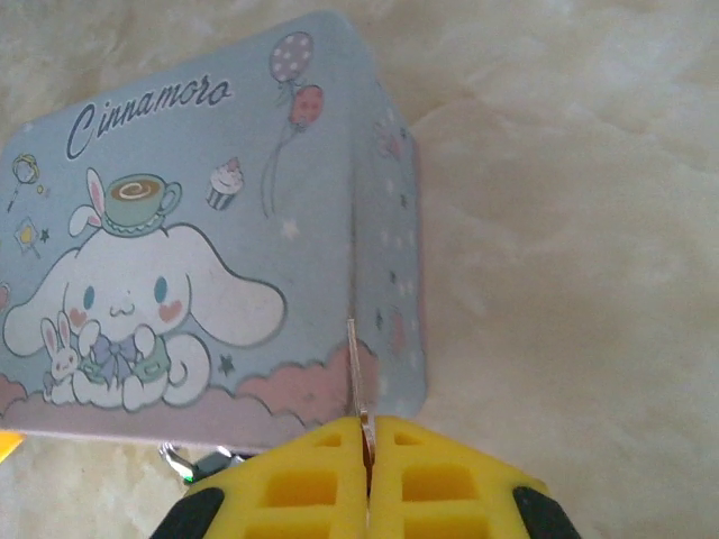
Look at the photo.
1. If you measured from the camera, would the key near (357, 376) or point (130, 356) be closer?
A. the key near (357, 376) B. point (130, 356)
A
2. Along the viewing direction, how far away is point (316, 91)?
A. 79 mm B. 128 mm C. 48 mm D. 30 mm
B
3. Give me the difference in range between point (19, 271) and point (692, 375), the first being farther.
A. 6 mm B. 11 mm C. 20 mm D. 34 mm
D
